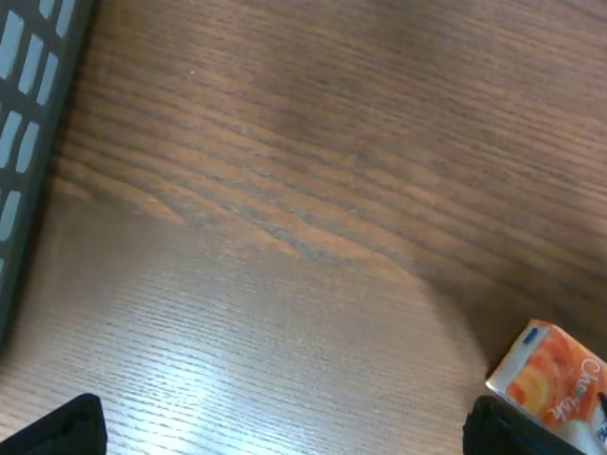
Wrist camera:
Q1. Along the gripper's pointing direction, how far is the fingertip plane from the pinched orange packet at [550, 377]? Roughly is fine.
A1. 14 cm

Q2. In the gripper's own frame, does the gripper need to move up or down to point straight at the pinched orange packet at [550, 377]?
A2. down

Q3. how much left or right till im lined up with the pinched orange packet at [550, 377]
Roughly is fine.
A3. right 16 cm

